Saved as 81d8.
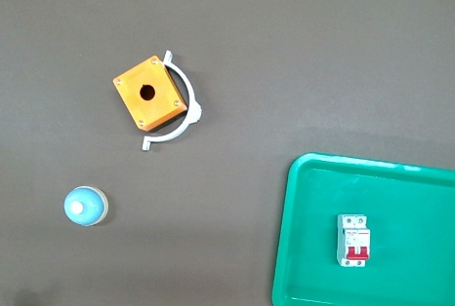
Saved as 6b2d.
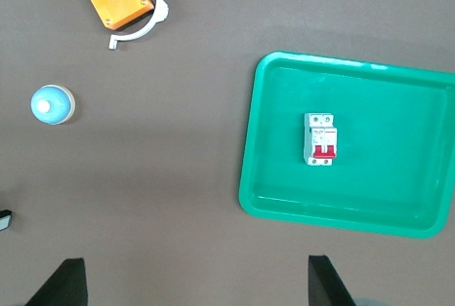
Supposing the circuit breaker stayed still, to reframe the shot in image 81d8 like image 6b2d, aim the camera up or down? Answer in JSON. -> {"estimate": "down"}
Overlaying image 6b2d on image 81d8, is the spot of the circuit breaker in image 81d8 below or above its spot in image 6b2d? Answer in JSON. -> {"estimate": "below"}
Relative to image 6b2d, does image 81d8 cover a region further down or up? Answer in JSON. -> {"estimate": "up"}
